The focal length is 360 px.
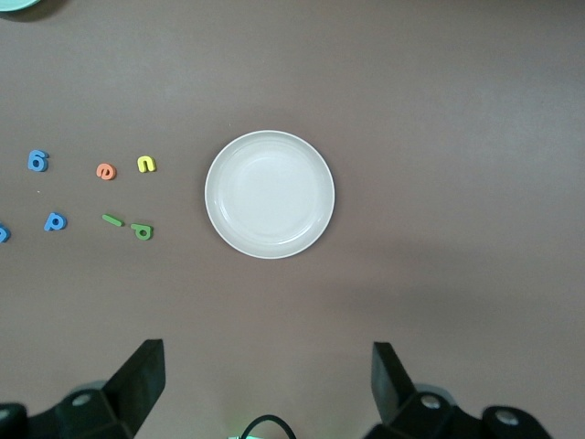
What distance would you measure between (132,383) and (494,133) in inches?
23.45

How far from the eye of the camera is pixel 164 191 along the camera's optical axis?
0.566 meters

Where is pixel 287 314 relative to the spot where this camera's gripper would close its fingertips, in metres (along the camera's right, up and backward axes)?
(-0.002, -0.101, -0.448)

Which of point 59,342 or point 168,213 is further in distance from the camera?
point 59,342

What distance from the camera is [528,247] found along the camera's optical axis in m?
0.587

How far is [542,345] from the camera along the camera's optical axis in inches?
24.59

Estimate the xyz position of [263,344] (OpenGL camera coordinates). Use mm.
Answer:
(-55, -218, -624)

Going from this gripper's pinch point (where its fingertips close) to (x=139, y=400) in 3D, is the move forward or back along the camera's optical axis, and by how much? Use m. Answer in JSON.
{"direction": "back", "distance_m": 0.038}

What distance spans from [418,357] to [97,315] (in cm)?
57.1

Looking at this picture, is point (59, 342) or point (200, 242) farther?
point (59, 342)

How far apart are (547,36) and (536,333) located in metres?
0.485

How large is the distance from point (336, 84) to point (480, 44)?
22.0 cm

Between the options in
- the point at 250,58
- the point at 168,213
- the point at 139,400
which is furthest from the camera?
the point at 168,213

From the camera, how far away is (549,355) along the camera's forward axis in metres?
0.628

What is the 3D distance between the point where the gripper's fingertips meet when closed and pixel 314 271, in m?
0.435

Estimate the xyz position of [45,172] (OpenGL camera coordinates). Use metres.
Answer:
(-0.398, 0.077, -0.558)

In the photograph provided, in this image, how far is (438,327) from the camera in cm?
61.7

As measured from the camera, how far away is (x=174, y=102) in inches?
21.14

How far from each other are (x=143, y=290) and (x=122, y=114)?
28.9 cm

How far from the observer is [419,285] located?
60.1 centimetres

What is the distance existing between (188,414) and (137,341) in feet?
0.564

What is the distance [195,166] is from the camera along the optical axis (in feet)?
1.831

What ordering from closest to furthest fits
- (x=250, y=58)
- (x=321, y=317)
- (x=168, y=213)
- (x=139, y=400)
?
(x=139, y=400)
(x=250, y=58)
(x=168, y=213)
(x=321, y=317)

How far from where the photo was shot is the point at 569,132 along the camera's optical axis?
1.796 feet

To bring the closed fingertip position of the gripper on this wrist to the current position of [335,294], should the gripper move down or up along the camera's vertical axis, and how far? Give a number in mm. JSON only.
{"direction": "down", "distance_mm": 67}

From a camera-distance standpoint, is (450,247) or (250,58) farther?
(450,247)

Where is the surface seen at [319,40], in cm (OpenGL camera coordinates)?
(3.6, 26.6, -51.8)
